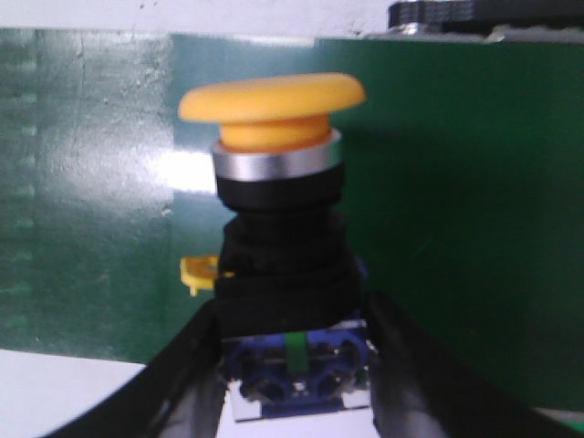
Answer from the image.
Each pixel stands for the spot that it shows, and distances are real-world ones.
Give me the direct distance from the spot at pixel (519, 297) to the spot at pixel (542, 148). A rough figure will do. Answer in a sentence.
The spot at pixel (519, 297) and the spot at pixel (542, 148) sit about 6 centimeters from each other.

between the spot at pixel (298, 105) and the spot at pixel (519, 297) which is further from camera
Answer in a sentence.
Of the pair the spot at pixel (298, 105) and the spot at pixel (519, 297), the one farther out is the spot at pixel (519, 297).

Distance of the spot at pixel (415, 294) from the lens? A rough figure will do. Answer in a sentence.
Measured from the camera, the spot at pixel (415, 294) is 19 centimeters away.

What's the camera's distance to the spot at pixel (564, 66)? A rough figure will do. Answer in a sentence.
Measured from the camera, the spot at pixel (564, 66) is 18 centimeters away.

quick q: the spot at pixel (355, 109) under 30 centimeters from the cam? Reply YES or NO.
YES

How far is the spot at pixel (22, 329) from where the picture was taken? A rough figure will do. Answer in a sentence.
Along the camera's viewing axis, the spot at pixel (22, 329) is 21 centimeters out.

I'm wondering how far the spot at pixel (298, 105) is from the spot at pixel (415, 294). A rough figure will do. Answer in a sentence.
The vector from the spot at pixel (415, 294) to the spot at pixel (298, 105) has a length of 12 centimeters.

